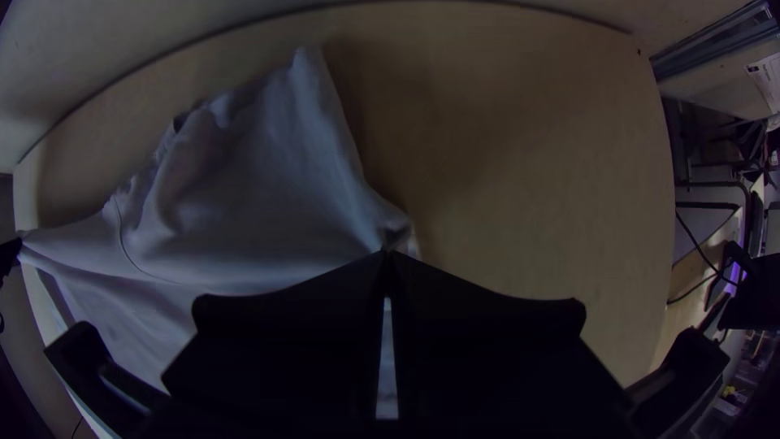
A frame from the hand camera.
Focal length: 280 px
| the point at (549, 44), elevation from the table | 0 cm. |
